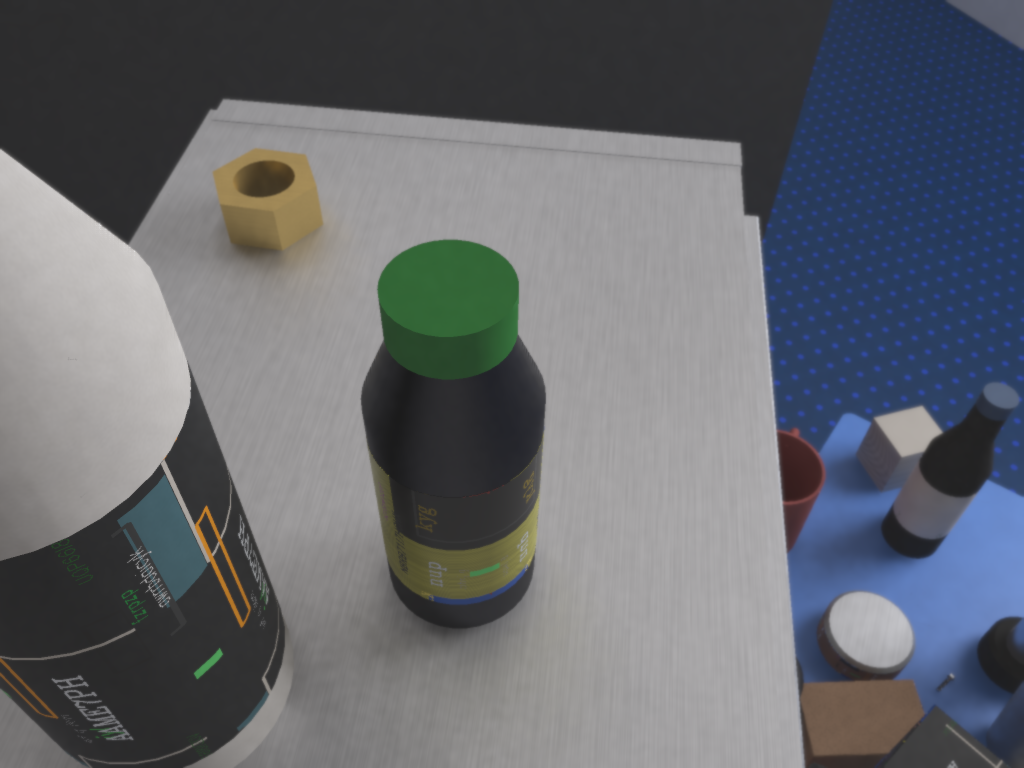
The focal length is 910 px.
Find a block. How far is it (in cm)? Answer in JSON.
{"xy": [896, 446], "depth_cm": 96.7}
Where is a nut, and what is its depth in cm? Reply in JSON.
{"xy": [271, 213], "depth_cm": 35.8}
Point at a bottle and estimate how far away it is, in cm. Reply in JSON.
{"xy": [948, 476], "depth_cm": 85.4}
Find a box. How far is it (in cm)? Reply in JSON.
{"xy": [856, 720], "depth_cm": 76.2}
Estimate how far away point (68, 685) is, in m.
0.18
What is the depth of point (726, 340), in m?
0.34
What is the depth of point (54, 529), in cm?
14.6
